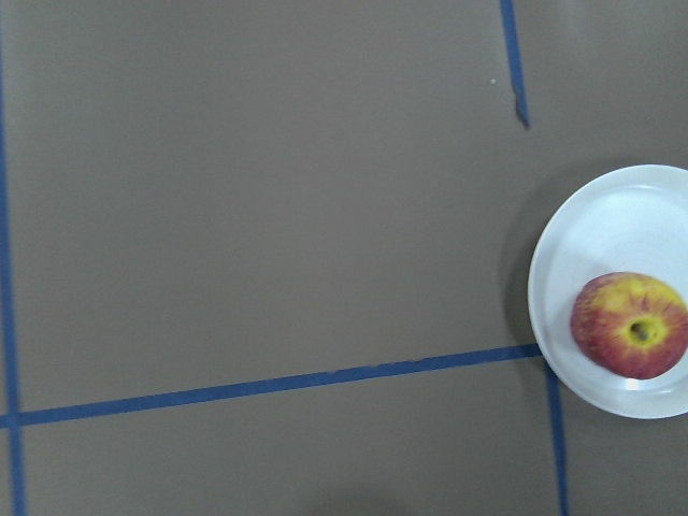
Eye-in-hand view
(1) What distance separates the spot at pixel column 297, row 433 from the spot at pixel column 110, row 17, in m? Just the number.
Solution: 0.352
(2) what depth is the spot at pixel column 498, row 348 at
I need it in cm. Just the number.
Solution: 38.3
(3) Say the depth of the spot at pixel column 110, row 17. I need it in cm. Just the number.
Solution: 38.7
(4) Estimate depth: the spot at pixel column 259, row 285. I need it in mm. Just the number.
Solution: 381
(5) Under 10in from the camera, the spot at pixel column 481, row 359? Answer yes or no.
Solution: No.
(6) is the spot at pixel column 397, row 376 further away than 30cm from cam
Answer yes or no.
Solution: Yes.
